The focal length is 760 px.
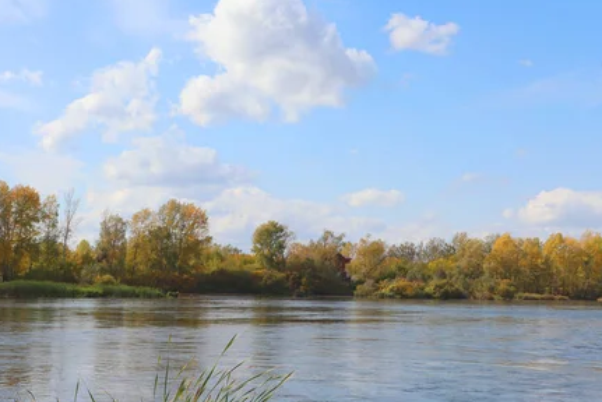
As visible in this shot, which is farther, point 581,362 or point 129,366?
point 581,362

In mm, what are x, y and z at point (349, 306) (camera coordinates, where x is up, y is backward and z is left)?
(-9070, -65147, -4218)

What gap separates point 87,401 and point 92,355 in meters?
7.73

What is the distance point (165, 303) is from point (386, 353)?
4049cm

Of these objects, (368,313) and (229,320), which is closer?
(229,320)

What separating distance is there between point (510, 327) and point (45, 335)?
73.3 ft

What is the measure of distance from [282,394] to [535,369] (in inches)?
335

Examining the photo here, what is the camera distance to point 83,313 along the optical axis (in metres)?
42.9

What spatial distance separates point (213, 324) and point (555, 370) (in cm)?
1758

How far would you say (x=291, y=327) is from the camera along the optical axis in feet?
111

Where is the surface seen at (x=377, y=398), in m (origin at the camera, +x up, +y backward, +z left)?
(-3.86, -14.78, -1.50)

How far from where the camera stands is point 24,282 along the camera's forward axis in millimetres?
67944

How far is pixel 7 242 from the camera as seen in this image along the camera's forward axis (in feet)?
246

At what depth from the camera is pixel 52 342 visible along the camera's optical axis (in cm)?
2441

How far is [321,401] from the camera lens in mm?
14204

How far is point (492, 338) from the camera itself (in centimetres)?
2996

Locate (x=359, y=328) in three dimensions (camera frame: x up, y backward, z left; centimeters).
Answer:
(-579, -3432, -267)

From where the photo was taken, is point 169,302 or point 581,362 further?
point 169,302

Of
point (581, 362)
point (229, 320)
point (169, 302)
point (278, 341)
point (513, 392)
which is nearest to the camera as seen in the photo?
point (513, 392)

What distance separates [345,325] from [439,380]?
1901 centimetres

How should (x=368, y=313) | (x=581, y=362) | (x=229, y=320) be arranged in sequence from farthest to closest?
(x=368, y=313)
(x=229, y=320)
(x=581, y=362)

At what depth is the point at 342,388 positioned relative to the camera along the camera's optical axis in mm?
15836

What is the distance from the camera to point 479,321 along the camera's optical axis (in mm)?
42321
